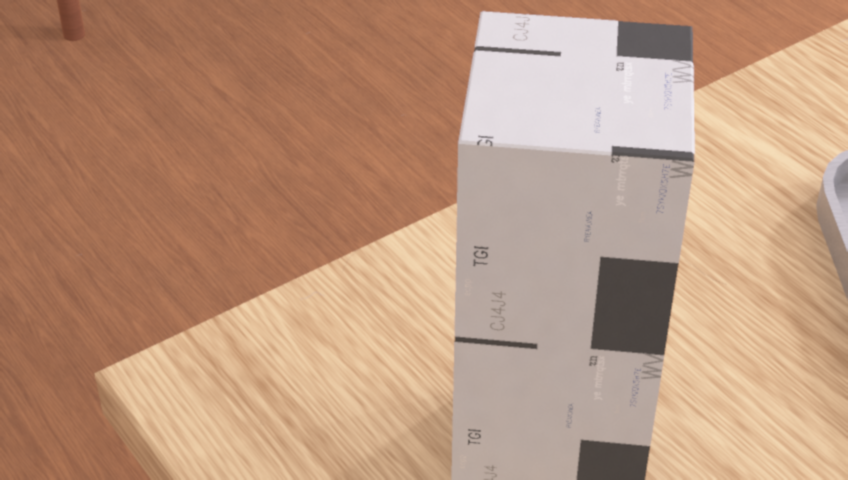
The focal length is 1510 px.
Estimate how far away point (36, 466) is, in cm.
143.8
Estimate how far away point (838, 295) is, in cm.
67.7
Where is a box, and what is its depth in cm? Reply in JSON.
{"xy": [567, 243], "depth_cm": 47.9}
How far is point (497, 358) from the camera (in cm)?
51.8
